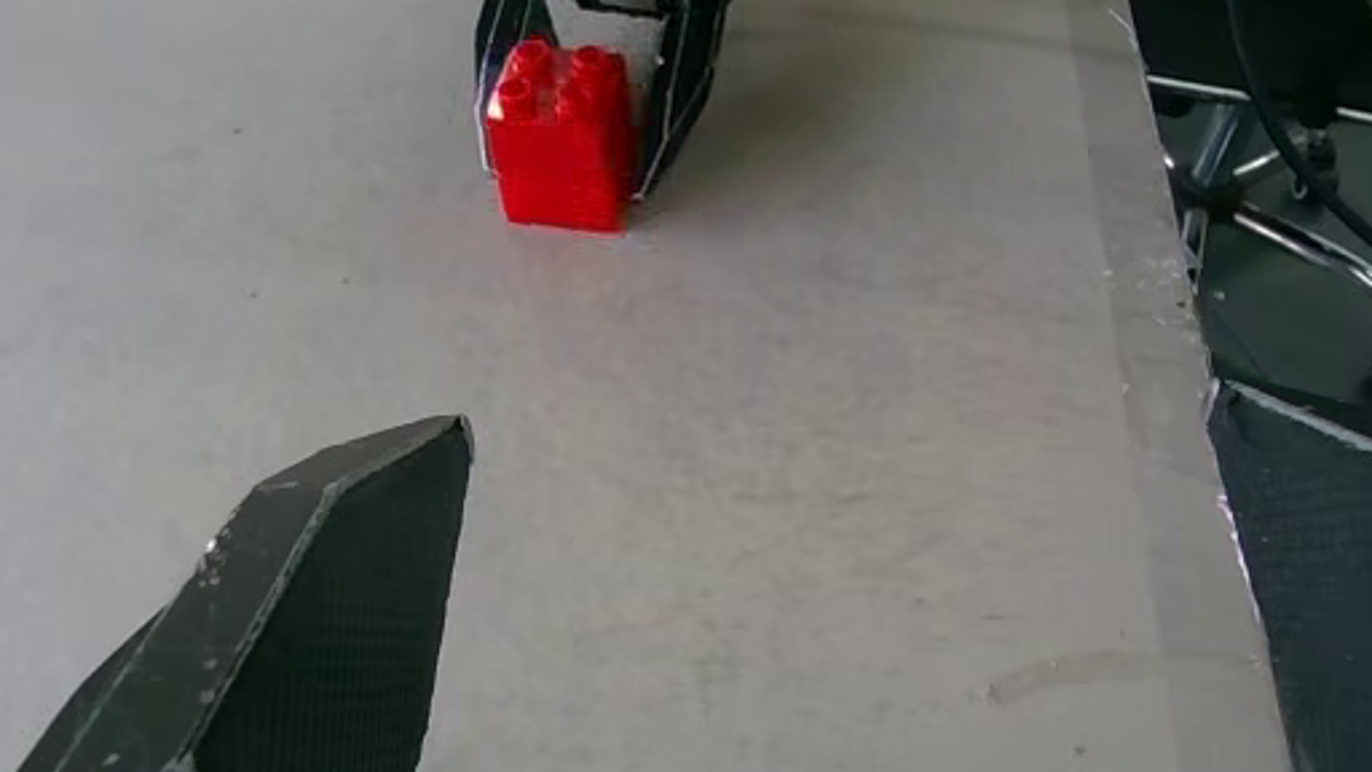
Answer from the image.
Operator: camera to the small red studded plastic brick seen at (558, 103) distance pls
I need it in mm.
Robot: That's 264 mm.
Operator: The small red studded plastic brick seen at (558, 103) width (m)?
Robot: I'd put it at 0.04 m.
